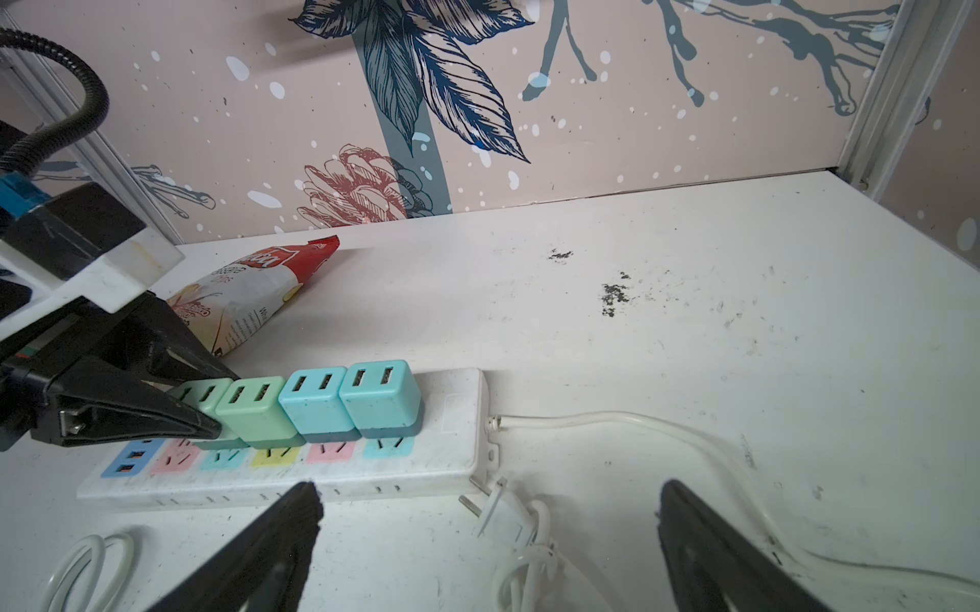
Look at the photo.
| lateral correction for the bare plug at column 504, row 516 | Right 0.01 m. |
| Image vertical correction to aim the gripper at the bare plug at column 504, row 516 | Down. |
